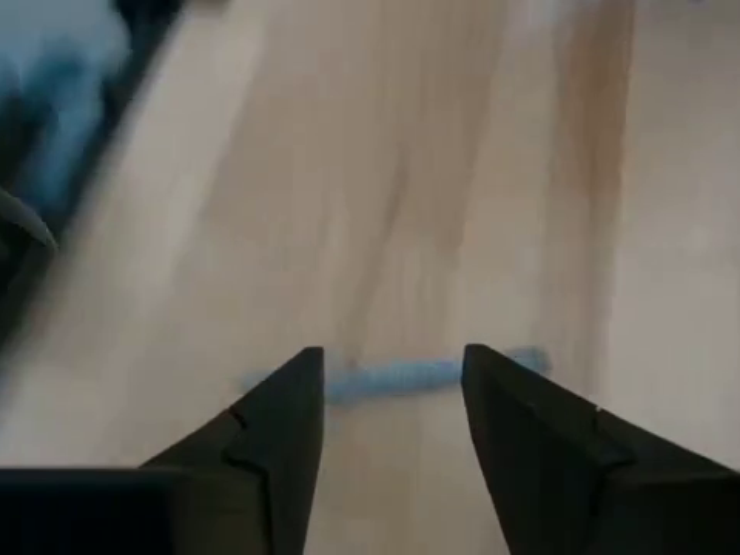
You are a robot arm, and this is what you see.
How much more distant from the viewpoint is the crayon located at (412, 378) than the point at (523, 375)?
59 millimetres
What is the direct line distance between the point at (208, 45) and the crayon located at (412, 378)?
158 millimetres
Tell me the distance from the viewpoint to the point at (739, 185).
167 millimetres
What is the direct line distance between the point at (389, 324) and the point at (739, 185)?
122 millimetres
